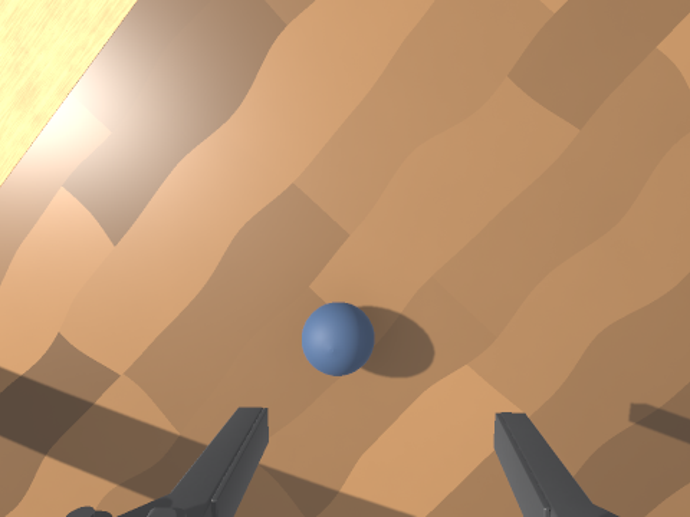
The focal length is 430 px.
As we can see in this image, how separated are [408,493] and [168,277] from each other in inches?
8.33

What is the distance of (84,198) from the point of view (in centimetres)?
29.3

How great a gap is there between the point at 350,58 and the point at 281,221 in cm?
10.6

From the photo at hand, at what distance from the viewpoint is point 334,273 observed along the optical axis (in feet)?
0.90

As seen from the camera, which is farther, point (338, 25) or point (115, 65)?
point (115, 65)

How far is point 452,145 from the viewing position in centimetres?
25.4

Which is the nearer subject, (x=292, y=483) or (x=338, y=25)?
(x=338, y=25)

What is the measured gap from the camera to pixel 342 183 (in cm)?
26.6

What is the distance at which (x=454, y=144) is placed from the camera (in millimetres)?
253

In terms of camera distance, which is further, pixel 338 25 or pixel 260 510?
pixel 260 510

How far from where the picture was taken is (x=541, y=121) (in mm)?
244

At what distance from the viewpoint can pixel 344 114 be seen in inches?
10.29

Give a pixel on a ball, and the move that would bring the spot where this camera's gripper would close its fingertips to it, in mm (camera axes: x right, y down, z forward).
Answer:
[338,339], offset (-14, -5, 110)

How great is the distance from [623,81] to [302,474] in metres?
0.31

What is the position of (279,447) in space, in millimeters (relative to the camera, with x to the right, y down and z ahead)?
(-43, 126, 295)

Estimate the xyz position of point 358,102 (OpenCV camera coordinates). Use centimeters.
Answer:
(0.9, -9.3, 25.9)

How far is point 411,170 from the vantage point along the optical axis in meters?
0.26

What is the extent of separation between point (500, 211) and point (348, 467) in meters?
0.19
